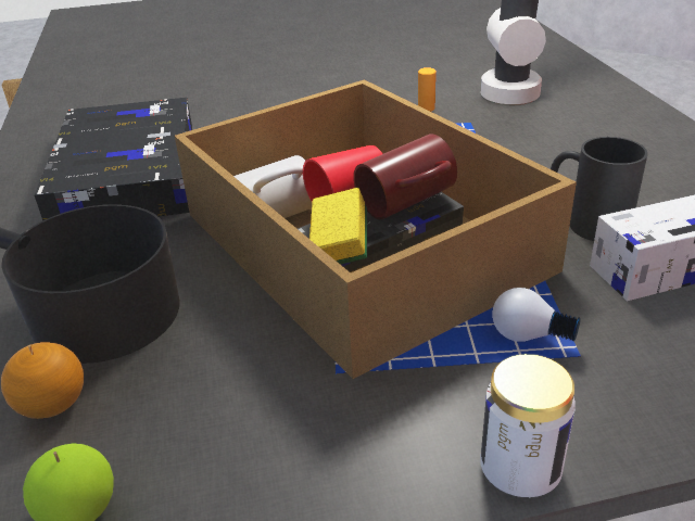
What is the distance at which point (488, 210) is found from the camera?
0.901 metres

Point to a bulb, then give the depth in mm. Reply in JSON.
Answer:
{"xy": [530, 317], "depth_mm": 712}

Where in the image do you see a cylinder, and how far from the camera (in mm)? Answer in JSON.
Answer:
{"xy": [427, 88], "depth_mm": 1217}

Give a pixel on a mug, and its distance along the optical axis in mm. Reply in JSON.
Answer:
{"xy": [405, 176], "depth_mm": 784}

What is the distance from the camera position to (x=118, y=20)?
179.7 centimetres

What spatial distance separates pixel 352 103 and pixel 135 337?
486 mm

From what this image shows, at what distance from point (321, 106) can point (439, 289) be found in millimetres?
406

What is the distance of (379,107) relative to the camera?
1.025 m

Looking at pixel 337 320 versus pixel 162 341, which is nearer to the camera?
pixel 337 320

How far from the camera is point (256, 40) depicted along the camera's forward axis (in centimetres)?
161.1

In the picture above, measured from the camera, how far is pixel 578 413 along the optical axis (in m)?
0.663

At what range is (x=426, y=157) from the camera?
79.8cm

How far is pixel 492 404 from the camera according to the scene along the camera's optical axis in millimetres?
561

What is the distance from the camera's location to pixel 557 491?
1.949ft

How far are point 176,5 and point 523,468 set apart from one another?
166.7cm

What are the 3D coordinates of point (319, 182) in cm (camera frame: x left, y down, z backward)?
(3.6, -10.2, -93.4)

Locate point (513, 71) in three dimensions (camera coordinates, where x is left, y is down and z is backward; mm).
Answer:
(-286, -327, -1232)

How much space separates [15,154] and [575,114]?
0.935 meters

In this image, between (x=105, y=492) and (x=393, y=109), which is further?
(x=393, y=109)

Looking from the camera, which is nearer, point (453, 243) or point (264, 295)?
point (453, 243)
